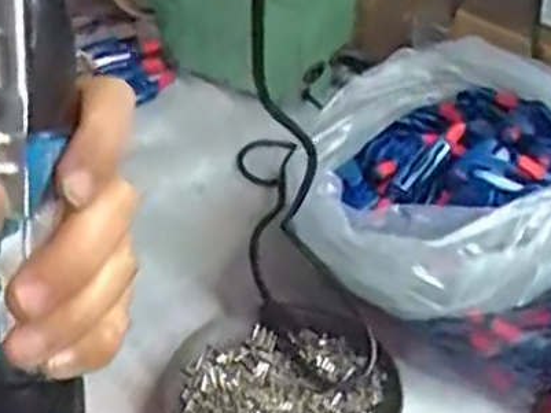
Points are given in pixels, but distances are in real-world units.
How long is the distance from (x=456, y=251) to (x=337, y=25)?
10.17 inches

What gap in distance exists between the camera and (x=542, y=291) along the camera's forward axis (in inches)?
16.46

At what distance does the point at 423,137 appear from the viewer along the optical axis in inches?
20.04

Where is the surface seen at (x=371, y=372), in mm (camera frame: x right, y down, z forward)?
(50, 86, 418)

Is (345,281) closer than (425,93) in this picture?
Yes

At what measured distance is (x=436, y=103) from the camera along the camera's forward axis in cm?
51.0

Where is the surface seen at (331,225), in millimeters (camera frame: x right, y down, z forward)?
(30, 10, 424)

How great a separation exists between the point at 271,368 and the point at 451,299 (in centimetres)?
10.1

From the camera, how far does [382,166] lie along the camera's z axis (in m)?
0.482

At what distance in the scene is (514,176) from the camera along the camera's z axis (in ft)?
1.452

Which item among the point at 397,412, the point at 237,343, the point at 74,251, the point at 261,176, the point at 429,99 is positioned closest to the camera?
the point at 74,251

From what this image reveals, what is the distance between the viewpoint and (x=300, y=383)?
0.420 meters

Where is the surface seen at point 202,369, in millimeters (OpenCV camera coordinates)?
(-38, 86, 422)

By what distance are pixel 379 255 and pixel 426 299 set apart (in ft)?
0.106

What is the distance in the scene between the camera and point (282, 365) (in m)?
0.430

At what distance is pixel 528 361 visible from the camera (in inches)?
16.58

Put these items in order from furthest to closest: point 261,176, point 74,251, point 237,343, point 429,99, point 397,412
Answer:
point 261,176, point 429,99, point 237,343, point 397,412, point 74,251

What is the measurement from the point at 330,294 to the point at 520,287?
0.332 ft

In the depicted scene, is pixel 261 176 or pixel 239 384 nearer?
pixel 239 384

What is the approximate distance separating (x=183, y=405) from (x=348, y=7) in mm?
329

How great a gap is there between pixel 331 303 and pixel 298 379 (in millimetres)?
51

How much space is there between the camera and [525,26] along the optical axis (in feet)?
1.747

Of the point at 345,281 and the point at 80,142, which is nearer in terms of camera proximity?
the point at 80,142
